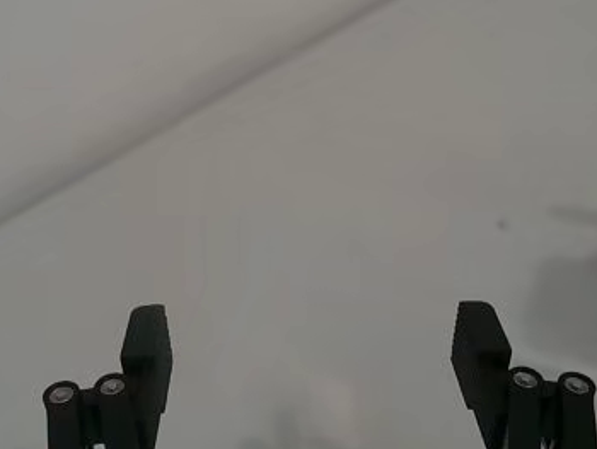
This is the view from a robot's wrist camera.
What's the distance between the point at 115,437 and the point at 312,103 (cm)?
approx 26.5 cm

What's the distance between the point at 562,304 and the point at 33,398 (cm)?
approx 21.6 cm

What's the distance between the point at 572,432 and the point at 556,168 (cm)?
approx 22.6 cm

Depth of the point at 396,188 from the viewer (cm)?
About 32.5 cm.

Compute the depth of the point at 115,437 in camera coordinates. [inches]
5.2 in or so.

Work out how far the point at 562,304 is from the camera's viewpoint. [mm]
278 mm from the camera.

